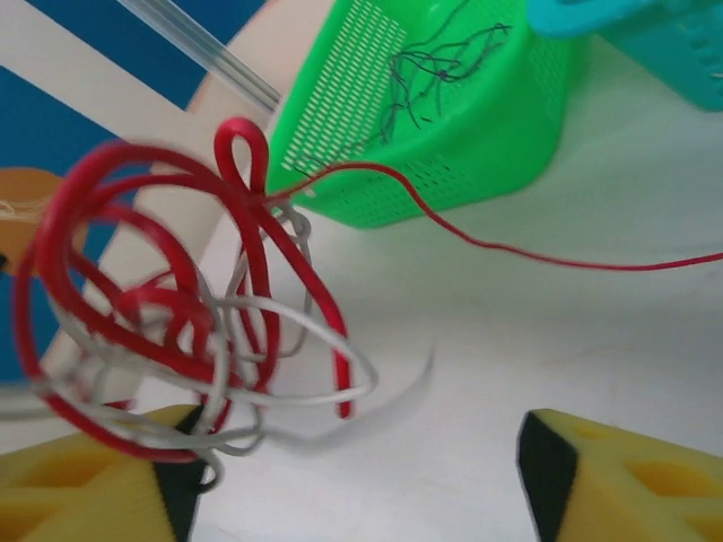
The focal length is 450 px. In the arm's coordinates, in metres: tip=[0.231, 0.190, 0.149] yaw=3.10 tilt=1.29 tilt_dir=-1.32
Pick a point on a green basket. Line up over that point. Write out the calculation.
Green basket: at (470, 129)
Spot straight below the gripper: (620, 527)
Gap right in the image: about 0.016 m, after correcting for the viewing angle (in raw pixels, the point is left of the landing spot)
Gap up in the image: about 0.164 m
Image right, in the arm's axes = (cos(yaw), sin(yaw)) = (cos(3.10), sin(3.10)) = (-0.999, 0.042)
Image up, in the arm's axes = (-sin(yaw), cos(yaw)) = (-0.042, -0.999)
Move = gap right * image right + gap up * image up = 0.016 * (-0.999, 0.042) + 0.164 * (-0.042, -0.999) = (-0.023, -0.163) m
New position = tip + move = (0.231, 0.190) + (-0.023, -0.163) = (0.208, 0.027) m
Distance to move = sqrt((-0.023)^2 + (-0.163)^2) = 0.165 m
Lined up before the move (within 0.02 m)? 0.165 >= 0.02, so no
